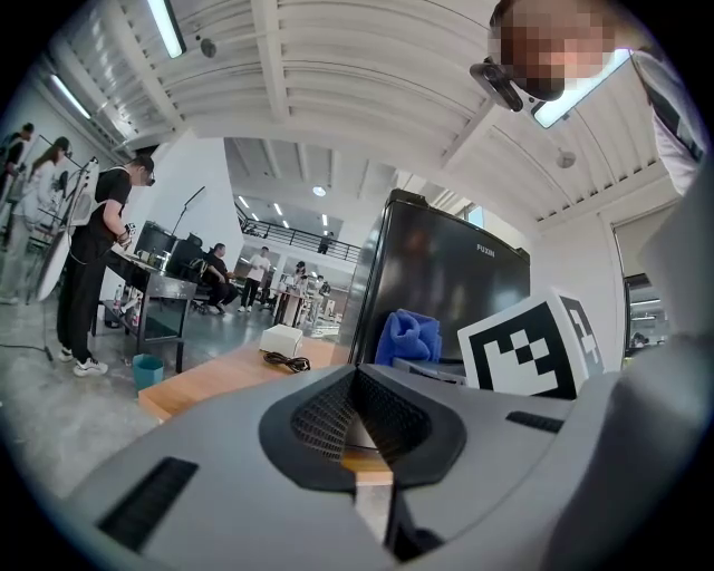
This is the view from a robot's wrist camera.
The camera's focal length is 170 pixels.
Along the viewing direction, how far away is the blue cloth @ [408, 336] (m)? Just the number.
0.2
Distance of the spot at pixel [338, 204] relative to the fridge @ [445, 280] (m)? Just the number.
6.9
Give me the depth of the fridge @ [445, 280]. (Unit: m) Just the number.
0.3
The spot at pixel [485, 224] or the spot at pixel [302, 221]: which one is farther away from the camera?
spot at pixel [302, 221]
